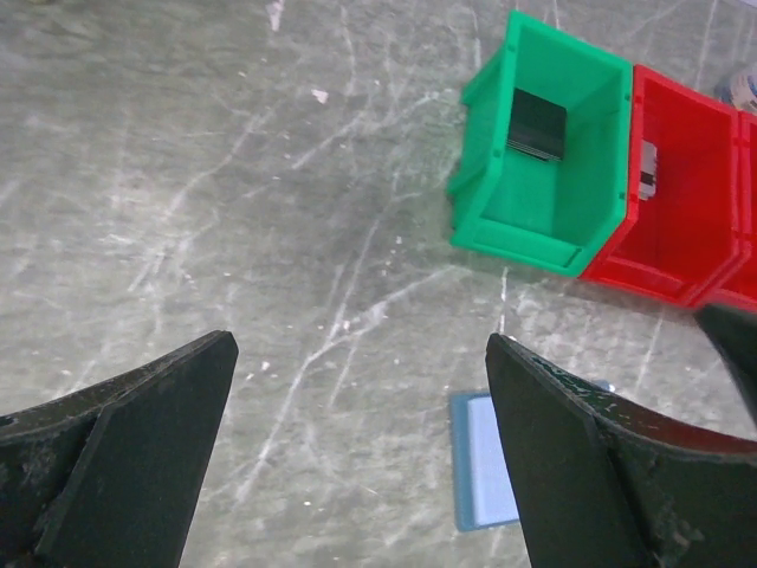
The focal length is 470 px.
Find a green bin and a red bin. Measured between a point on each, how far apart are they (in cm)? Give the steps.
Green bin: at (526, 210), depth ≈ 42.3 cm
Red bin: at (674, 249), depth ≈ 44.0 cm
Difference in the image plane ≈ 15.3 cm
Depth difference = 44.0 - 42.3 = 1.7 cm
Total distance = sqrt(difference in the image plane^2 + depth difference^2) = sqrt(15.3^2 + 1.7^2) = 15.4 cm
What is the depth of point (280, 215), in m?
0.36
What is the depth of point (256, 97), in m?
0.36
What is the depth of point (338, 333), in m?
0.35
